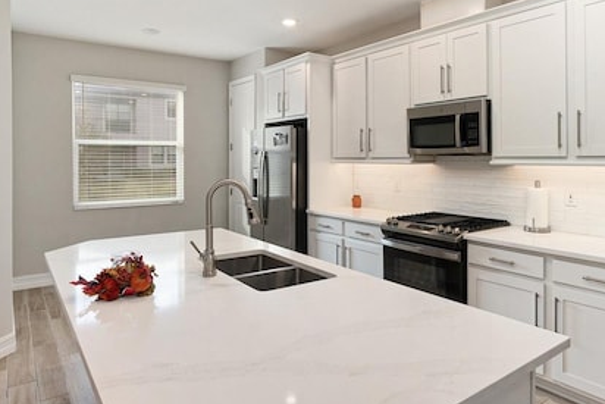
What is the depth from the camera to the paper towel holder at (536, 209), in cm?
296.9
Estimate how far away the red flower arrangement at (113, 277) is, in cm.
163.7
